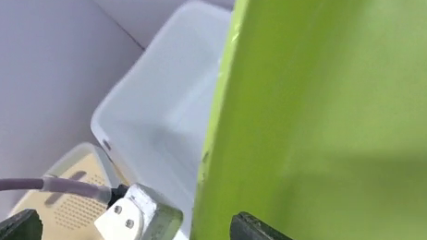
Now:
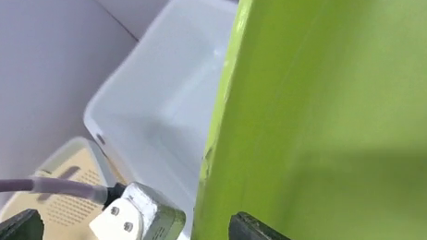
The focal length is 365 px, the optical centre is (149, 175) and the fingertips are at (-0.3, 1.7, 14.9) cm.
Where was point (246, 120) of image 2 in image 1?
[240, 126]
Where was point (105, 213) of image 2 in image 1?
[109, 212]
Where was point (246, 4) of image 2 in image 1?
[239, 17]
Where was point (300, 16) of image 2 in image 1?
[290, 30]
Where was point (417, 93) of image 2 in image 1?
[399, 102]
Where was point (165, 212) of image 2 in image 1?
[164, 211]
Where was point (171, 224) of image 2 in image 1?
[169, 222]
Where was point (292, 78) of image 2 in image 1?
[284, 87]
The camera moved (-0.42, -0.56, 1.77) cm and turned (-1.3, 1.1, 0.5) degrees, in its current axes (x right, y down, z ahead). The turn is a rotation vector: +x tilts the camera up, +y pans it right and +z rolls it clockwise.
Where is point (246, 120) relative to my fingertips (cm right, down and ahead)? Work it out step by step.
In image 1: (240, 126)
Lens distortion: small
Corrected for the turn = (240, 126) rotated by (1.3, -1.1, -0.5) degrees = (232, 117)
Disparity in x = 232 - 246 = -14 px
Pixels from centre = 232 - 149 = 83 px
Depth = (focal length · move right - pixels from centre · move ahead) / disparity = (365 · (-0.42) - 83 · 1.77) / (-14) = (-153.3 - 146.91) / (-14) = -300.21 / (-14) = 21.4 cm
Right of the camera = (x - centre x) · depth / focal length = (246 - 149) · 21.4 / 365 = 5.7 cm
Down from the camera = (y - centre y) · depth / focal length = (120 - 175) · 21.4 / 365 = -3.2 cm
From the fingertips = (right, down, depth) - fingertips = (5.7, -3.2, 21.4) - (-0.3, 1.7, 14.9) = (6.0, -4.9, 6.5) cm
If I closed now, would that point be between the fingertips? no
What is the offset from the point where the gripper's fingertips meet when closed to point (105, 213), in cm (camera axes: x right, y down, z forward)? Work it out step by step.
In image 1: (109, 212)
Lens distortion: small
Corrected for the turn = (109, 212) rotated by (1.3, -1.1, -0.5) degrees = (102, 204)
Disparity in y = 204 - 213 = -9 px, too small to triangulate
Depth ≈ 22.8 cm
Right of the camera = (x - centre x) · depth / focal length = (105 - 149) · 22.8 / 365 = -2.7 cm
Down from the camera = (y - centre y) · depth / focal length = (213 - 175) · 22.8 / 365 = 2.4 cm
From the fingertips = (right, down, depth) - fingertips = (-2.7, 2.4, 22.8) - (-0.3, 1.7, 14.9) = (-2.4, 0.7, 7.9) cm
If I closed now, would that point be between the fingertips? no
